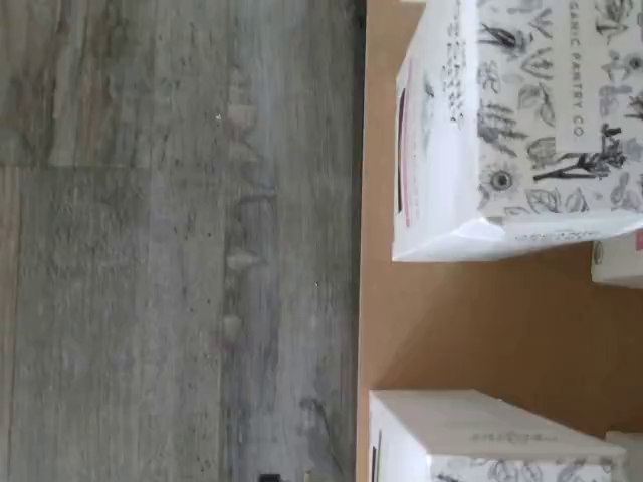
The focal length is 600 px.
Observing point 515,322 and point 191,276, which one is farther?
point 191,276

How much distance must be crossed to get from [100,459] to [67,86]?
26.7 cm

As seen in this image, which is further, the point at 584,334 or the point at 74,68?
the point at 74,68

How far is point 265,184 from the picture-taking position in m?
0.450

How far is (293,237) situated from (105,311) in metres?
0.143

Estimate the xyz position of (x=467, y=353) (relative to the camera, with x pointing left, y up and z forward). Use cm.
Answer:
(-8.5, -6.3, 37.6)

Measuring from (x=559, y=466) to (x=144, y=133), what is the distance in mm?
365

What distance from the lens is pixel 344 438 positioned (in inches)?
17.19

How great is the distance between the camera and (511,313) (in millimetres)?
379

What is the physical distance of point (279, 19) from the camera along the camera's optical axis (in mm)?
463

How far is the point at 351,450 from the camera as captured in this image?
0.436 metres

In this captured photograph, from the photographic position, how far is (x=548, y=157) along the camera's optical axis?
0.649 ft

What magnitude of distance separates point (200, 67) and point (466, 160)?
0.300 meters

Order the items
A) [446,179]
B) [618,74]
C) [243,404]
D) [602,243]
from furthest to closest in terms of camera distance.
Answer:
[243,404], [602,243], [446,179], [618,74]

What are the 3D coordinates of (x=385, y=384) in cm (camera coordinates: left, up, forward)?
(-3.4, -8.1, 37.2)

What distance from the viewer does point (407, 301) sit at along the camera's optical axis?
1.238 feet

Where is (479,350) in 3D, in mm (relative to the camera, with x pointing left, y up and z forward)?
(-93, -61, 376)

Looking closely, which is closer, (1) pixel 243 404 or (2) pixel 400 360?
(2) pixel 400 360

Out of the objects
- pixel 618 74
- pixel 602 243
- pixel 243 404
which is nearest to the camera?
pixel 618 74

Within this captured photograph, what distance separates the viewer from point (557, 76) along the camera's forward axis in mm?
201

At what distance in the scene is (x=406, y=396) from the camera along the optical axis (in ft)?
1.103

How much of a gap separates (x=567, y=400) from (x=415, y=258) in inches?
5.15

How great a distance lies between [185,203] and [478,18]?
0.943 ft
